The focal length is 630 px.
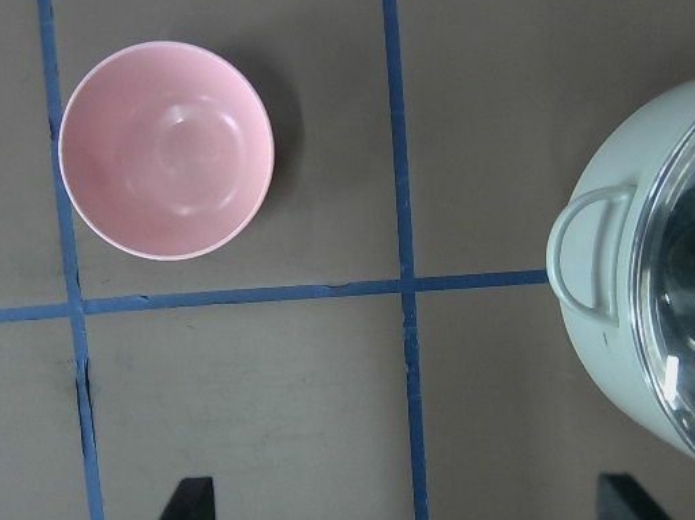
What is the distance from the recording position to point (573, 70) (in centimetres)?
43.0

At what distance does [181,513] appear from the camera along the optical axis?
0.127 meters

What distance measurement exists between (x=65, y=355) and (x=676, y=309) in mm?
423

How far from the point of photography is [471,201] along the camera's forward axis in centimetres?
43.9

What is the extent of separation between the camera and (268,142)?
38.6 centimetres

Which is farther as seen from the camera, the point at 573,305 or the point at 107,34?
the point at 107,34

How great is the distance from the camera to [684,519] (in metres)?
0.450

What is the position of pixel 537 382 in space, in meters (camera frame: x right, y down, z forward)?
(0.136, 0.088, 0.447)

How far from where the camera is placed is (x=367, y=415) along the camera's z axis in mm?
454

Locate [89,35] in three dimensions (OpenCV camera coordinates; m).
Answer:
(-0.181, -0.158, 0.441)

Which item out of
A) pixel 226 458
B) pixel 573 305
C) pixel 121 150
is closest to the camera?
pixel 573 305

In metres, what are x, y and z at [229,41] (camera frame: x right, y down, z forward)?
(-0.082, -0.153, 0.437)

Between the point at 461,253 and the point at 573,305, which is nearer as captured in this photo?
the point at 573,305

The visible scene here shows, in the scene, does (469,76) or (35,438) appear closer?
(469,76)

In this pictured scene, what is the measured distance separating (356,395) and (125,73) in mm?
267

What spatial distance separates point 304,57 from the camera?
17.17 inches

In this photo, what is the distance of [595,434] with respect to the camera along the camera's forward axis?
448 millimetres

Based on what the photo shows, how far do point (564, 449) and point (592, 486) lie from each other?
0.035 metres

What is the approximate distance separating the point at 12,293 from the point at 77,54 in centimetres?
17.8

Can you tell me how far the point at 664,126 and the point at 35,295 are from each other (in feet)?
1.395

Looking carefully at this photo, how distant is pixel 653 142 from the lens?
1.069ft

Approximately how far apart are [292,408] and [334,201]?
0.153 m

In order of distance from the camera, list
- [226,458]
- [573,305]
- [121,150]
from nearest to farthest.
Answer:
[573,305], [121,150], [226,458]
